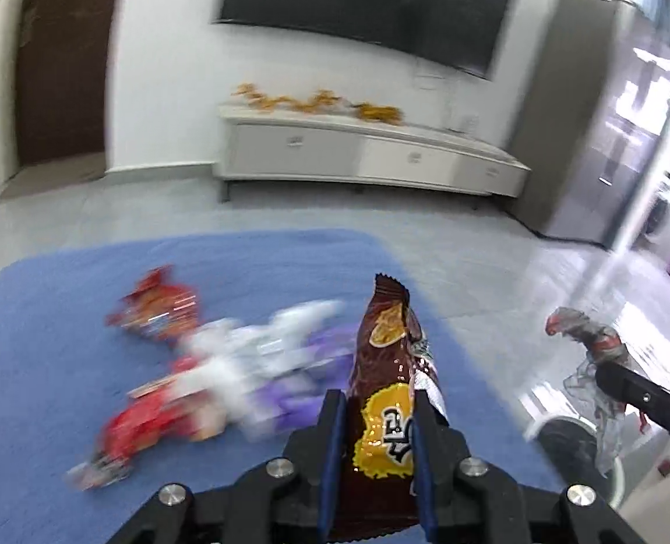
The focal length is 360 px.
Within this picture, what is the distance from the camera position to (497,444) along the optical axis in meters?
0.28

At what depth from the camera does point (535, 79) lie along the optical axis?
1.86 meters

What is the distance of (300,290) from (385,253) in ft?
0.52

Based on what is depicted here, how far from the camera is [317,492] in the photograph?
0.07 meters

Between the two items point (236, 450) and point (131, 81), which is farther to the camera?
point (131, 81)

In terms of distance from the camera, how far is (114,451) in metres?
0.20

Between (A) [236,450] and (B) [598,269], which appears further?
(B) [598,269]

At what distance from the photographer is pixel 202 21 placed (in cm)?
127.4

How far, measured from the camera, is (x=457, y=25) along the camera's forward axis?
1550 millimetres

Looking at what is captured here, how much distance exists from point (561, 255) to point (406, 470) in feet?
7.45

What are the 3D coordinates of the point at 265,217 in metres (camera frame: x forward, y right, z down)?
(1.517, -0.299, -0.236)

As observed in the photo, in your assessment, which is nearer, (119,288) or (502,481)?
(502,481)

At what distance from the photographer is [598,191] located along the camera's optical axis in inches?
74.42

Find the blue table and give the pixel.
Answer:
(33, 379)

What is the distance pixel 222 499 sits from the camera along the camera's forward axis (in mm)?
67

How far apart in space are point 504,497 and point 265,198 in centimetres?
169.7

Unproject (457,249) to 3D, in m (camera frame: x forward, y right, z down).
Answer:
(1.611, 0.572, -0.112)

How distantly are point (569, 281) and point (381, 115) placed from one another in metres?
1.34

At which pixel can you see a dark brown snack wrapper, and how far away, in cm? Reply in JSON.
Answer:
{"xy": [388, 396], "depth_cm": 10.6}
